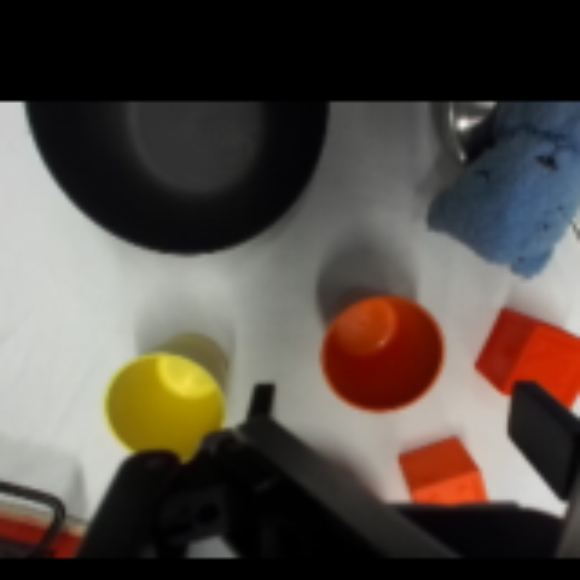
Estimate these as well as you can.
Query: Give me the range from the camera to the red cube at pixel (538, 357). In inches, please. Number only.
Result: 11.9
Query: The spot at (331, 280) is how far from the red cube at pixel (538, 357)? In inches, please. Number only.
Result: 6.3
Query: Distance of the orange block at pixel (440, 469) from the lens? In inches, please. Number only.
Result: 13.1
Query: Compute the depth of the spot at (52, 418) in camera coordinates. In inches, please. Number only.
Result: 14.3
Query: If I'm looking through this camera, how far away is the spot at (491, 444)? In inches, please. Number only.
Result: 14.3
